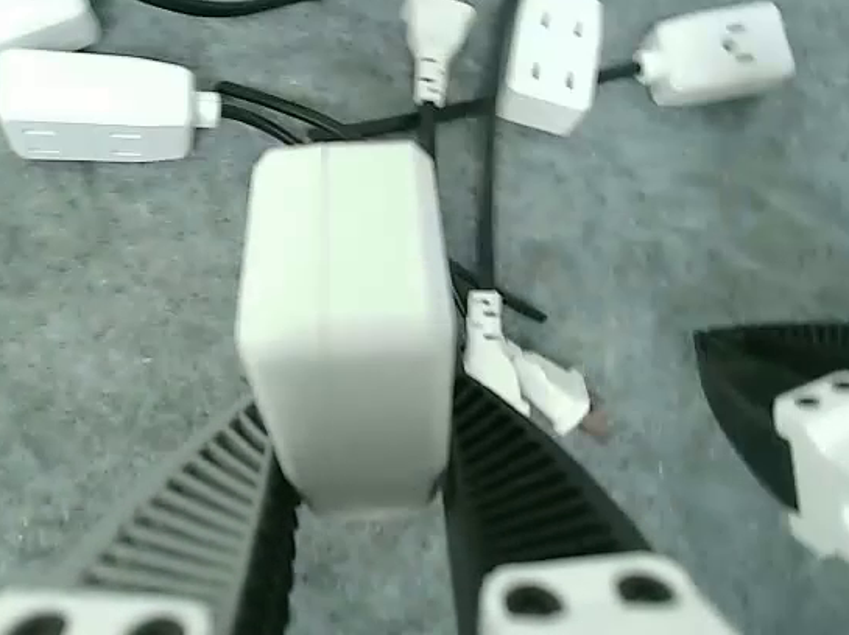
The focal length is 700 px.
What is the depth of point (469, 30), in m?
0.257
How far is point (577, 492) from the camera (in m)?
0.092
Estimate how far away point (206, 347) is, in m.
0.214
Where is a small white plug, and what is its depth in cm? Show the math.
Location: (725, 52)
Opposite edges: (640, 67), (788, 43)
Size in pixels = sqrt((788 - 640)^2 + (67 - 43)^2) = 150 px
True size ≈ 5.7 cm
Distance = focal length * true size / size in pixels = 700 * 5.7 / 150 = 26.6 cm
